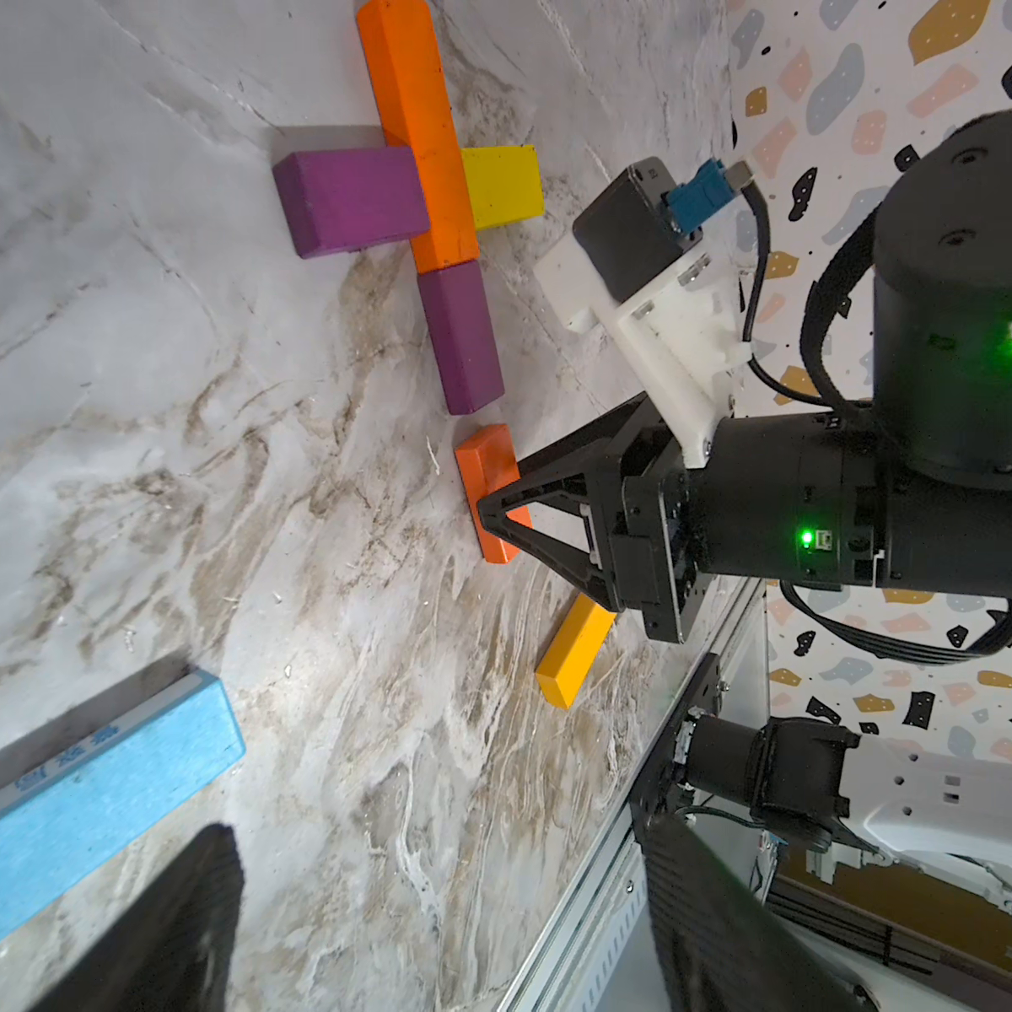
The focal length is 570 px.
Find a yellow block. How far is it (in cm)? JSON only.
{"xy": [502, 170], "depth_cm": 26.7}
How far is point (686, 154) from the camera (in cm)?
46.0
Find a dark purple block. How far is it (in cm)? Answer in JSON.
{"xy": [350, 195], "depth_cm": 20.4}
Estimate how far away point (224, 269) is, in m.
0.187
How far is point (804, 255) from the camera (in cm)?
58.4
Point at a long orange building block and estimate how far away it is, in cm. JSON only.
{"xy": [412, 99], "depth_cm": 22.4}
